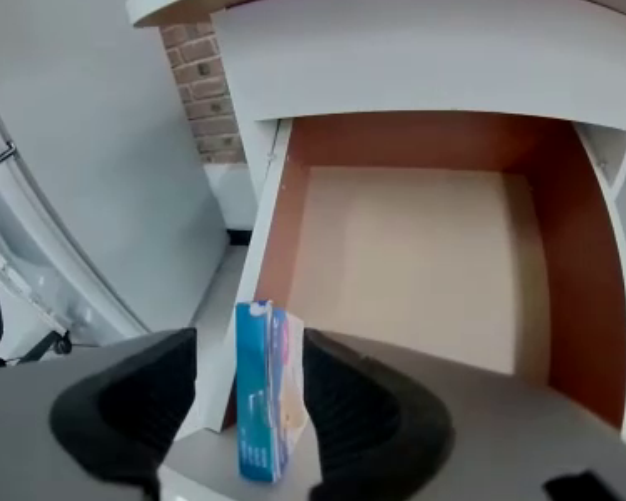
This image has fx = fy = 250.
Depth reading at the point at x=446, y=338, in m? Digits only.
0.232

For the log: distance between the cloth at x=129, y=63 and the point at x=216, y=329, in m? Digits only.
cloth not visible

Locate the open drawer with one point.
x=416, y=261

